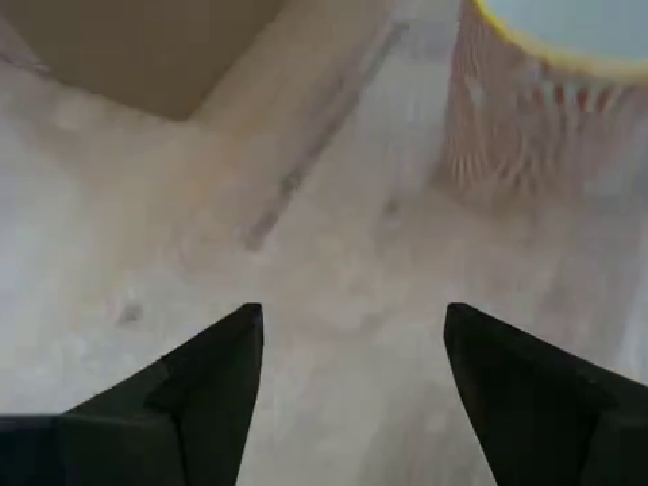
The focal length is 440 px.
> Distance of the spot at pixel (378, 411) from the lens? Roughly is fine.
About 7 inches.
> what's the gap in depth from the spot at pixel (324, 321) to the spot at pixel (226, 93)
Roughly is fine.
I'd say 3 inches.
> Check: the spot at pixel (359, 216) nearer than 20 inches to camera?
Yes.
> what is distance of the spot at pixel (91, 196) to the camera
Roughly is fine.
That's 9 inches.
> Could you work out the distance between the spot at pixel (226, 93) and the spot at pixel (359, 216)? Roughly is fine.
That's roughly 5 inches.
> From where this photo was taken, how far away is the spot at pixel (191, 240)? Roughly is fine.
I'd say 9 inches.
